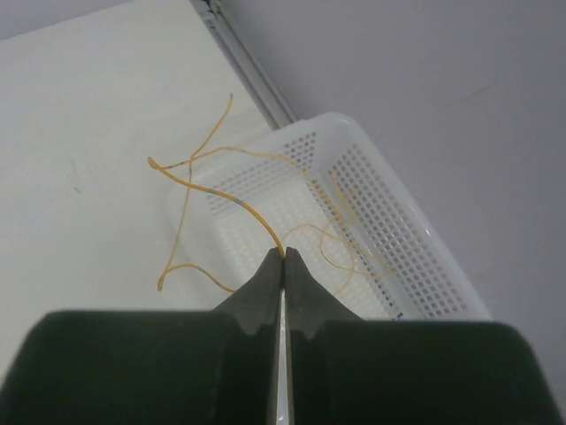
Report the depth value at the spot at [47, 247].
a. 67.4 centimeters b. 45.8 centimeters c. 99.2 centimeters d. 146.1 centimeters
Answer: b
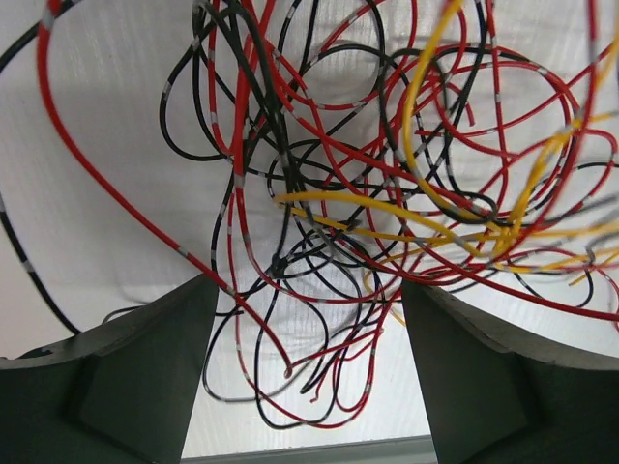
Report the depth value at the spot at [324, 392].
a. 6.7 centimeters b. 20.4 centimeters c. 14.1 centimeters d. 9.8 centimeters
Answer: b
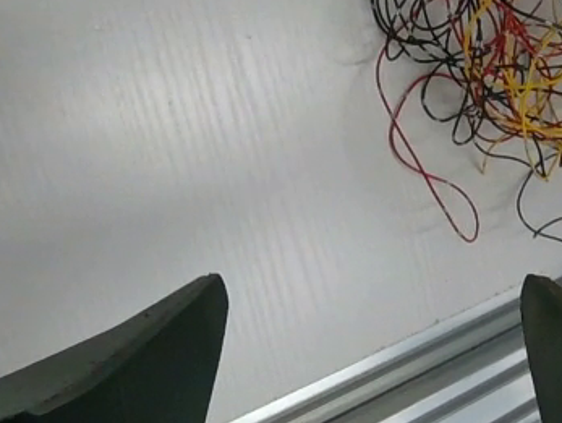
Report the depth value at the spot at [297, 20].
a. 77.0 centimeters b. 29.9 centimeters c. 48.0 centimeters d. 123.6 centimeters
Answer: b
